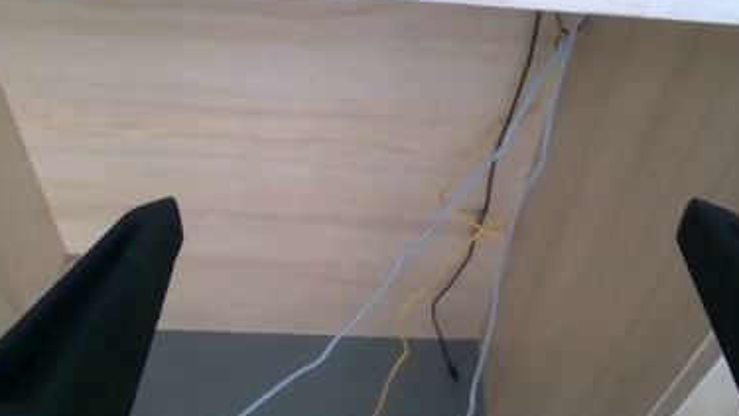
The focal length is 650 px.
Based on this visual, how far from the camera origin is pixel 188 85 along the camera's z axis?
2.595 ft

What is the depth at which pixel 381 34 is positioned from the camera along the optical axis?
2.421 ft

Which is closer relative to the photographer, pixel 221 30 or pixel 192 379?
pixel 221 30

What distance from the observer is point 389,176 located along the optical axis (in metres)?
0.889

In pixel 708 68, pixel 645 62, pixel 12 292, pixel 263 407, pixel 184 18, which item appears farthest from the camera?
pixel 263 407

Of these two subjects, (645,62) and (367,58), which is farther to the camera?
(367,58)

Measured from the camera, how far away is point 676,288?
51.0 centimetres

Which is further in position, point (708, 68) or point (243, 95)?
point (243, 95)

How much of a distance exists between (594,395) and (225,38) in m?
0.549

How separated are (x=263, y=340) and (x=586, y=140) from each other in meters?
0.694

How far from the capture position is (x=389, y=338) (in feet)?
3.803

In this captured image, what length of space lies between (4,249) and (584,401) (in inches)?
27.38

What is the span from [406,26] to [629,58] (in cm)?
24.4

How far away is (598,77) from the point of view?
66.9 centimetres

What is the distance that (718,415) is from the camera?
1.685 feet

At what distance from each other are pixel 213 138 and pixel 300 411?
486 millimetres

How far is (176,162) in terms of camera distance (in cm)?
87.8

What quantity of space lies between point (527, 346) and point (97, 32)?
2.123 ft

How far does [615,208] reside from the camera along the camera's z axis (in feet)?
2.026

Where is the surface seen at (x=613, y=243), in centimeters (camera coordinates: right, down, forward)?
(23.4, 3.4, 62.0)

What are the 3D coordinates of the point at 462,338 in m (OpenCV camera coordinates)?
(0.165, 0.231, 1.151)

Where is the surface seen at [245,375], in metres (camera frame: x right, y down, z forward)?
(-0.210, 0.286, 1.113)

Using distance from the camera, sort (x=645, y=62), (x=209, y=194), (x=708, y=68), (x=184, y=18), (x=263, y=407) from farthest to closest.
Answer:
(x=263, y=407), (x=209, y=194), (x=184, y=18), (x=645, y=62), (x=708, y=68)
